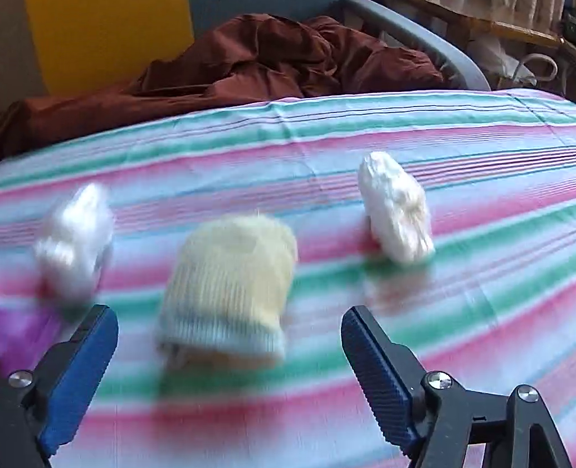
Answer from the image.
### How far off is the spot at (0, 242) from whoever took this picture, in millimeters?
187 millimeters

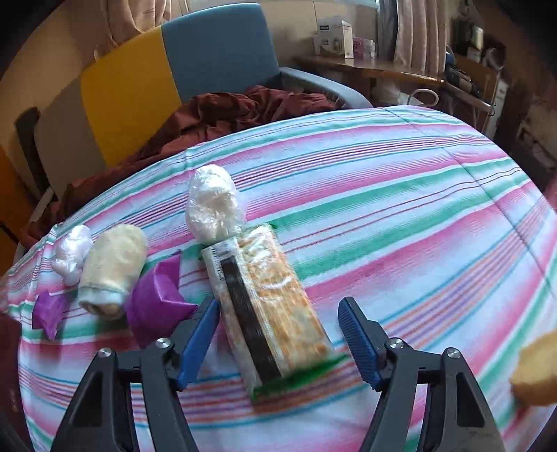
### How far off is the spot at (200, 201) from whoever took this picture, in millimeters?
148 millimeters

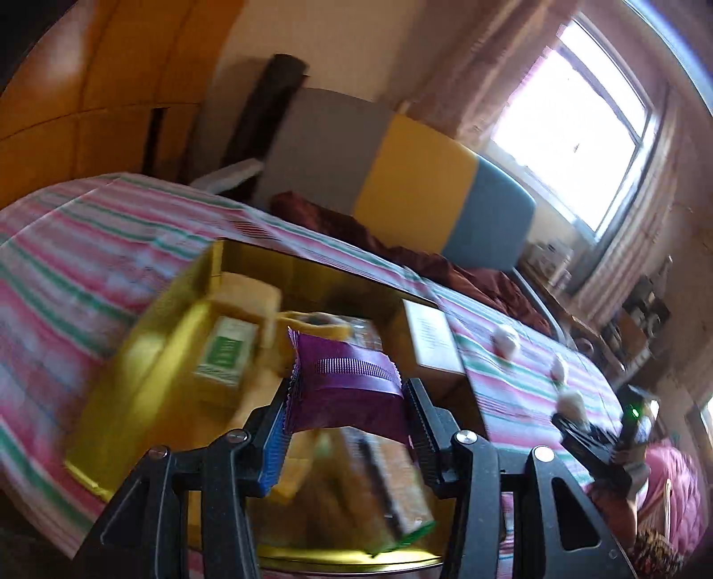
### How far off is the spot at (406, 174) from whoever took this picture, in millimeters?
900 millimeters

